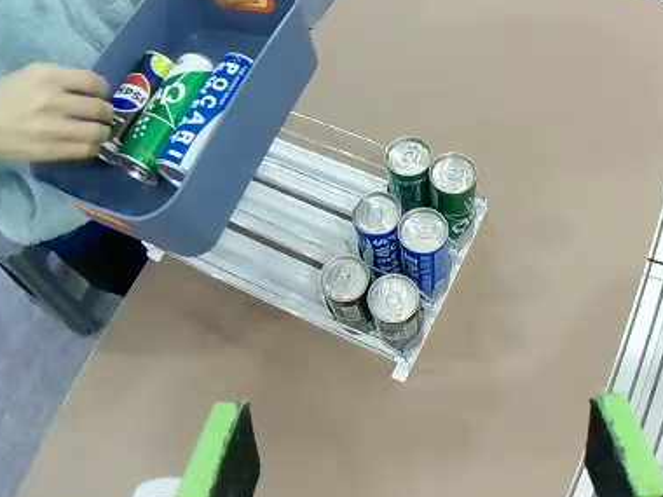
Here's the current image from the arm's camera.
| the point at <580, 74> depth (from camera) | 0.86 metres |
| the point at <550, 300> depth (from camera) | 0.72 metres |
| the point at <116, 201> depth (from camera) | 0.60 metres |
| the point at <464, 429> depth (from camera) | 0.67 metres |
